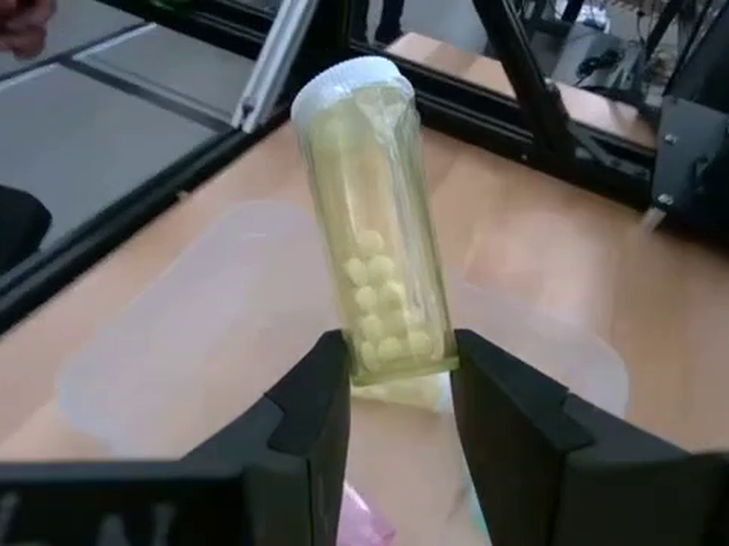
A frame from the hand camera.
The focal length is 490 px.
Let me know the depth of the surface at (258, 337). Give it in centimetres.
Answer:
26.1
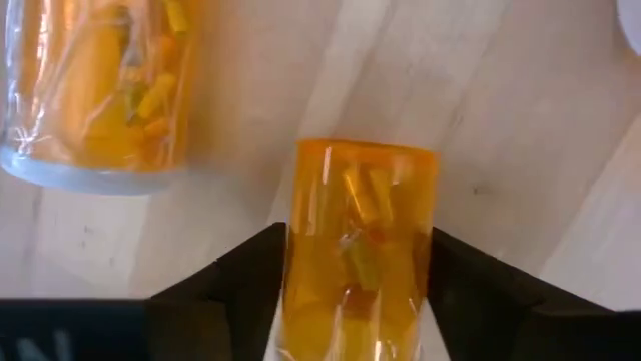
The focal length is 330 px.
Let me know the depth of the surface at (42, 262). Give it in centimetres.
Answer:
14.5
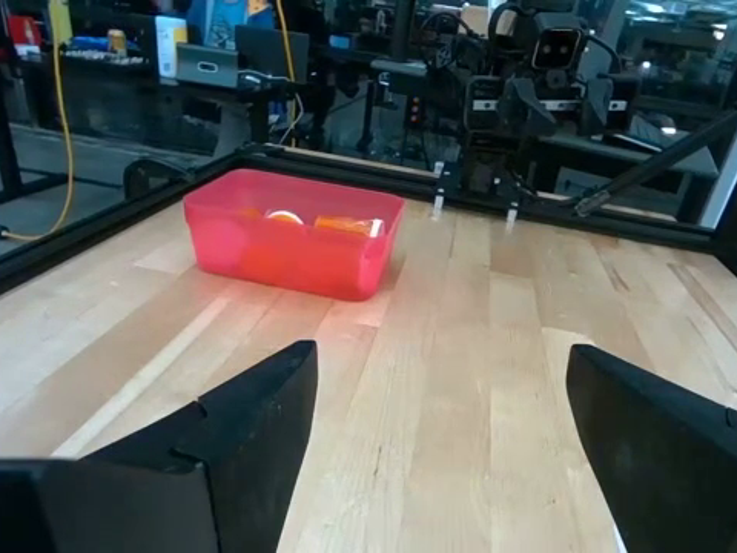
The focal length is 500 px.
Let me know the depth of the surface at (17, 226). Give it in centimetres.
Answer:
230.8
